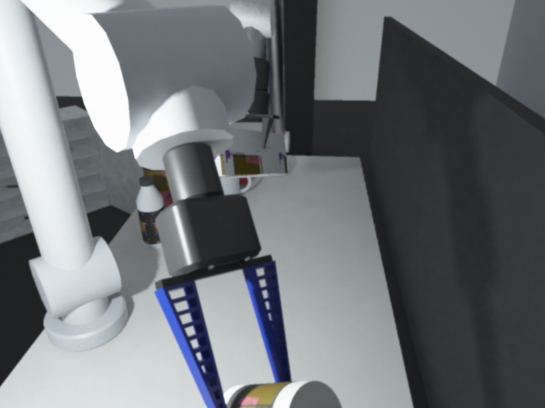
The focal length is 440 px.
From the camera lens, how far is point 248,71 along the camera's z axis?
36.0 cm

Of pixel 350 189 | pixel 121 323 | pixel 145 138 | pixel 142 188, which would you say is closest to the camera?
pixel 145 138

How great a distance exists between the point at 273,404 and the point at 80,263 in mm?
527

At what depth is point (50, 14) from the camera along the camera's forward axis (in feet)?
1.26

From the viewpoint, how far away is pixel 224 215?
1.086ft

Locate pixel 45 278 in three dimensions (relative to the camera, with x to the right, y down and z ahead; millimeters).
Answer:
(-352, 115, 677)

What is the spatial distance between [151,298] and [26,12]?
53.1 cm

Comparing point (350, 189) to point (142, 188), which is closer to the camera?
point (142, 188)

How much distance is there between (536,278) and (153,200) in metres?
0.76

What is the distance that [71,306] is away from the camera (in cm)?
70.7

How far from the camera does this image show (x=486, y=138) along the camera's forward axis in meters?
0.50

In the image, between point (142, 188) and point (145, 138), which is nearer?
point (145, 138)

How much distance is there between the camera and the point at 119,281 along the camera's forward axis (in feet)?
2.45

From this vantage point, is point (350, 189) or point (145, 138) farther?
point (350, 189)

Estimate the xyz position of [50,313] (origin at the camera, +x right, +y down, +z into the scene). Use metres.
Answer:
(-0.365, 0.180, 0.717)

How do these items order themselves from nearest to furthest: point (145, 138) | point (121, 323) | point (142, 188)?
point (145, 138)
point (121, 323)
point (142, 188)

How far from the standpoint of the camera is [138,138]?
1.082ft

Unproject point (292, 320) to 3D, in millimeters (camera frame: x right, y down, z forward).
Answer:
(36, 213, 802)

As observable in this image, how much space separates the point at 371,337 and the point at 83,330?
0.49 meters

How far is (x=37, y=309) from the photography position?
214.5cm

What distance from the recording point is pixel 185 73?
32.6 cm

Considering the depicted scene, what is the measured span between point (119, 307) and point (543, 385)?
0.65 m

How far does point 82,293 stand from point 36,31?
1.303 feet
